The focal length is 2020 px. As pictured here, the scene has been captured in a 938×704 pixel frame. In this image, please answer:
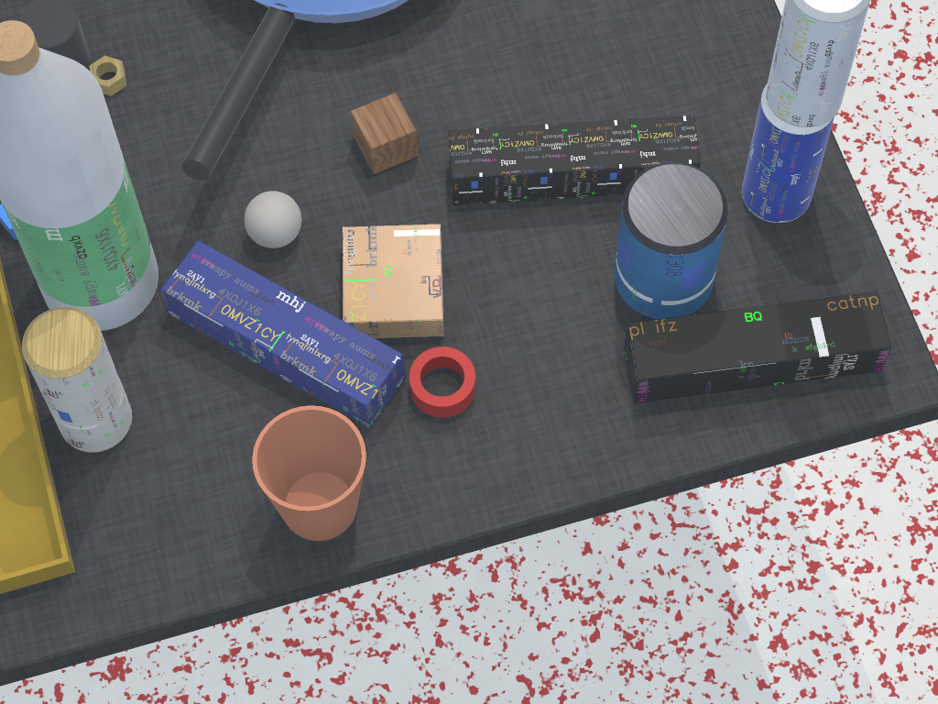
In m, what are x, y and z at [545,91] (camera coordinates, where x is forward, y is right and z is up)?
(1.584, 0.060, 0.204)

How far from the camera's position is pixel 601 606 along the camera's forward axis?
2.181 meters

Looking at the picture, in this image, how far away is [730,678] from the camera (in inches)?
84.44

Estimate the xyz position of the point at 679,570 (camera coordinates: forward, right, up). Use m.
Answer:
(2.198, 0.228, -0.237)

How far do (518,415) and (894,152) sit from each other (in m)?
1.108

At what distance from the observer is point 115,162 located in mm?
1351

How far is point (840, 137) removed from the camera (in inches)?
95.84

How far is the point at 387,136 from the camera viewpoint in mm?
1524

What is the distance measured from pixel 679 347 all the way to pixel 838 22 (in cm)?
26.9

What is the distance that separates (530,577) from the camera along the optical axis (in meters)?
2.197

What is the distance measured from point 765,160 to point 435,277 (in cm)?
25.3

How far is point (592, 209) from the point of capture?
153.7cm

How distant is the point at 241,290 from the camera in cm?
146.7

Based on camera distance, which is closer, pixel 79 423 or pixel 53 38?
pixel 79 423

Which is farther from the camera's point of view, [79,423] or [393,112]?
[393,112]

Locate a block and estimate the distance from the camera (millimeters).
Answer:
[385, 133], 1525 millimeters

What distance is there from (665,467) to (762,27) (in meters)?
0.388

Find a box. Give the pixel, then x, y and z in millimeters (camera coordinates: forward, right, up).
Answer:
(564, 158), at (1510, 71, 145)

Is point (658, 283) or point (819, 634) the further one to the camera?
point (819, 634)
